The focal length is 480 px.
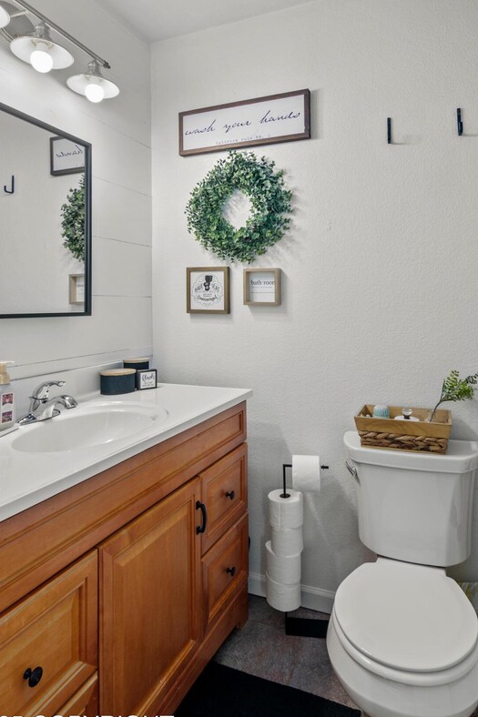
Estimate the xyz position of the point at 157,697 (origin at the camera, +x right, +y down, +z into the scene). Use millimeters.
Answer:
(-224, 923, 1369)

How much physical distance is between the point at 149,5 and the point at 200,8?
0.69ft

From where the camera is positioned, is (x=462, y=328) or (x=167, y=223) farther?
(x=167, y=223)

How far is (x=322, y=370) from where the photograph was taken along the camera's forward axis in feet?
6.55

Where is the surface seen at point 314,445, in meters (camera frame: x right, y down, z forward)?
(0.32, 0.36, 2.04)

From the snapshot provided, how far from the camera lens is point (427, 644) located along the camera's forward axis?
1.22m

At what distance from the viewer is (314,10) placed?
188 cm

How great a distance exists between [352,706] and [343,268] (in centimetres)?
152

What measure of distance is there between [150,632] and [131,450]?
1.72 feet

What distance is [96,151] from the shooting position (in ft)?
6.18

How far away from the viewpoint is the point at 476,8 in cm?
166

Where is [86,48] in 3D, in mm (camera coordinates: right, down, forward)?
(-562, -1139, 1687)

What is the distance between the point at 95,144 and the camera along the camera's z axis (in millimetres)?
1872

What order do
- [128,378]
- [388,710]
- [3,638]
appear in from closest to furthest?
[3,638] < [388,710] < [128,378]

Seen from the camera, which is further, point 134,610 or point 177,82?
point 177,82

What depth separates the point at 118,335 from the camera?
2.07 m

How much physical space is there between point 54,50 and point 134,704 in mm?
1910

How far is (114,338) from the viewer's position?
6.70ft

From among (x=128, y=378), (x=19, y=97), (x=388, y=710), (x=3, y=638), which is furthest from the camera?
(x=128, y=378)

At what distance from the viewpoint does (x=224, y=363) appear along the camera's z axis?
2.16m

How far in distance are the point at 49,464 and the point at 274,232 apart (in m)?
1.32

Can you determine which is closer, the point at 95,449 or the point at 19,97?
the point at 95,449

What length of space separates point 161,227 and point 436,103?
1.26 m
